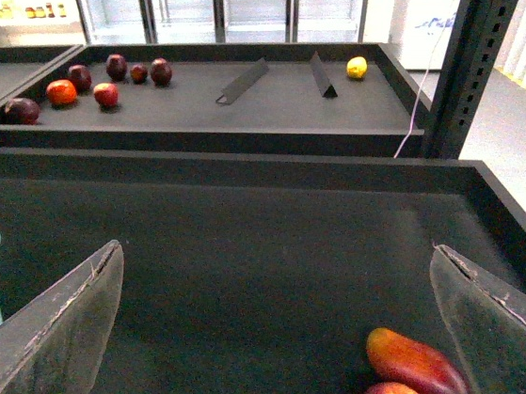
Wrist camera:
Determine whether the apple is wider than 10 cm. no
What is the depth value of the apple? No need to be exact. 114 cm
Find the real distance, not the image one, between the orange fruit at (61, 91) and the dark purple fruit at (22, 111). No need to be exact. 17 cm
